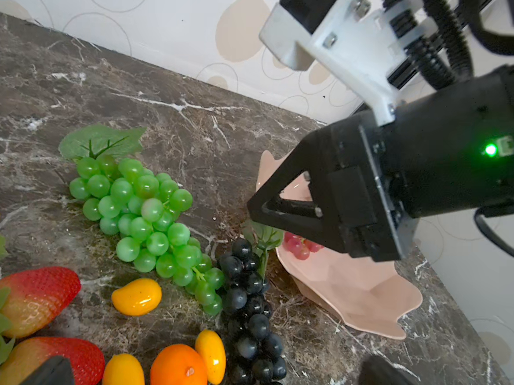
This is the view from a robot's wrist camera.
Because of the green grapes at pixel (140, 224), which side of the frame is the risky lane, left or right?

left

Is a leftward sweep from the image centre the one that risks meeting the tangerine at pixel (179, 380)?

yes

After a horizontal flip of this photo, the green grapes at pixel (140, 224) would be on which side of the gripper: right or left?

right

